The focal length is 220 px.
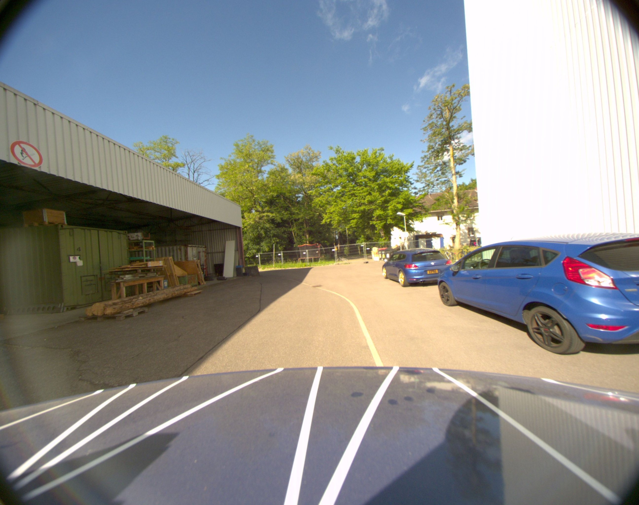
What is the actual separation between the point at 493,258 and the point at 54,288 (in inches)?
483

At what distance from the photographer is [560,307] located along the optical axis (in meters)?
2.63

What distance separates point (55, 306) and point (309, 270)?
15.1 metres

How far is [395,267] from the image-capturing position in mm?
9028

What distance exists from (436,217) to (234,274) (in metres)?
39.0

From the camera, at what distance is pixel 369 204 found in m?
26.8

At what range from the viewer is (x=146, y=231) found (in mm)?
18384

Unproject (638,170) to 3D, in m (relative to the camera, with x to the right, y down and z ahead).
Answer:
(7.37, -1.95, 5.21)

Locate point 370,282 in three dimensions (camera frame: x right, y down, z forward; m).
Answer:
(2.54, 1.40, 11.42)

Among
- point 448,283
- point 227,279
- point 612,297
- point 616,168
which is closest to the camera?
point 612,297

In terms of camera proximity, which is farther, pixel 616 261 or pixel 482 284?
pixel 482 284

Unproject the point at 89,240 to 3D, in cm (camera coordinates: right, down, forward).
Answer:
(-860, -55, 833)

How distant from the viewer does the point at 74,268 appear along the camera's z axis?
778 cm

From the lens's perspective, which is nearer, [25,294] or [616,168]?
[616,168]

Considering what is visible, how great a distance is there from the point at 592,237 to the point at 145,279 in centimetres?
1469

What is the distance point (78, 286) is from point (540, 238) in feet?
53.2

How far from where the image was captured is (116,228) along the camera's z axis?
59.7ft

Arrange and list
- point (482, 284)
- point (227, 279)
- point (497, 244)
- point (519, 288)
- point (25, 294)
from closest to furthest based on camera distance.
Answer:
point (519, 288), point (482, 284), point (25, 294), point (497, 244), point (227, 279)

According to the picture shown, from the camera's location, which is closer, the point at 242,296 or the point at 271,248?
the point at 242,296

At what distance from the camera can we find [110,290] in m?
7.85

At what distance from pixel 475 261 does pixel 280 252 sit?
28344 millimetres

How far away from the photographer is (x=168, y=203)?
9.87m

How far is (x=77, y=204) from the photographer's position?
1151 cm
